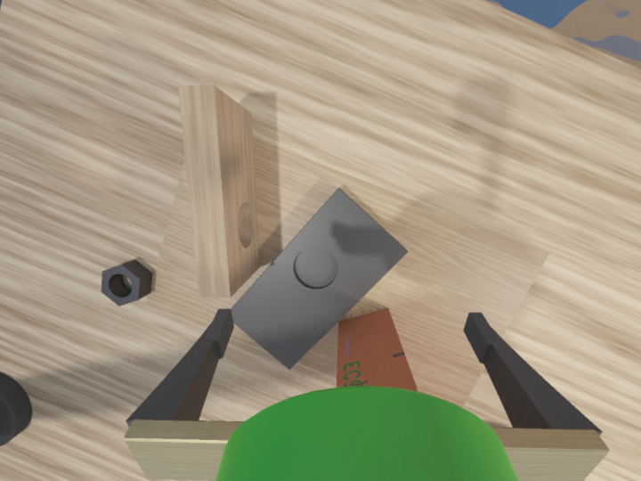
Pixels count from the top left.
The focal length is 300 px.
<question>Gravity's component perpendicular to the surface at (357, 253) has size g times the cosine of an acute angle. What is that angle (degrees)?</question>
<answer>approximately 0°</answer>
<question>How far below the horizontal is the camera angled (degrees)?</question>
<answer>approximately 78°</answer>
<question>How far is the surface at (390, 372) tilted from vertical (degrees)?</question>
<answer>approximately 0°</answer>
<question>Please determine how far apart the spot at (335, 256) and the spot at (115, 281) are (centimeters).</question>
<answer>approximately 23 cm</answer>
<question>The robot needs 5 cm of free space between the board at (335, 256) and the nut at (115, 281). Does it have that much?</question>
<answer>yes</answer>
